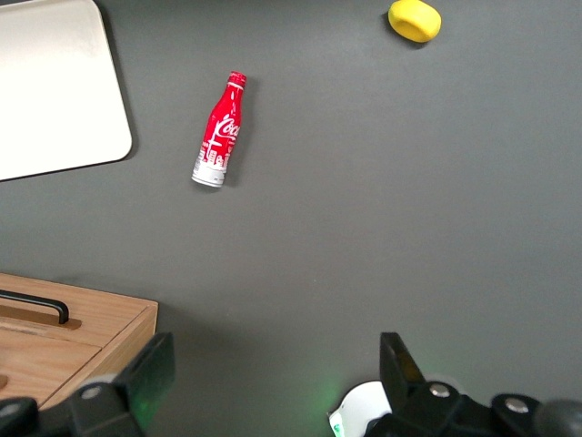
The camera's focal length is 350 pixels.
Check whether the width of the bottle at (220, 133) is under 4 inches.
yep
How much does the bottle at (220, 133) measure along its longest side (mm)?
188 millimetres
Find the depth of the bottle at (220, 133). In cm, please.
55.7 centimetres
